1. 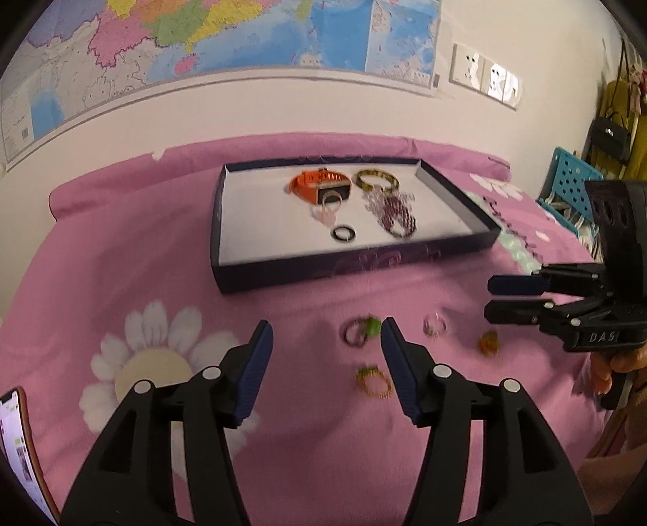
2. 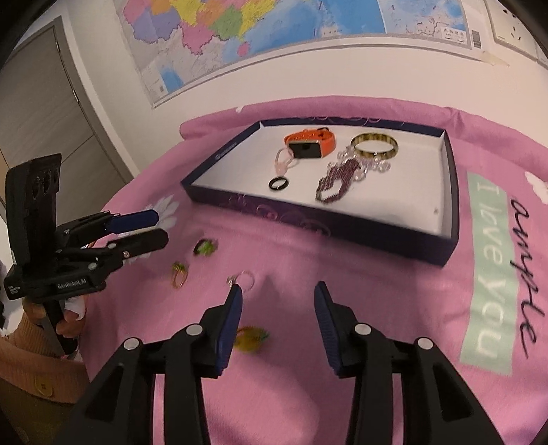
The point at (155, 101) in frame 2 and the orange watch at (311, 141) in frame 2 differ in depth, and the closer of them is the orange watch at (311, 141) in frame 2.
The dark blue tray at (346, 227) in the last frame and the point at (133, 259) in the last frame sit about twenty-five centimetres from each other.
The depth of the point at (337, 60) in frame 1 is twenty-nine centimetres.
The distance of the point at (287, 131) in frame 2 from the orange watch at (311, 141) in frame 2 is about ten centimetres.
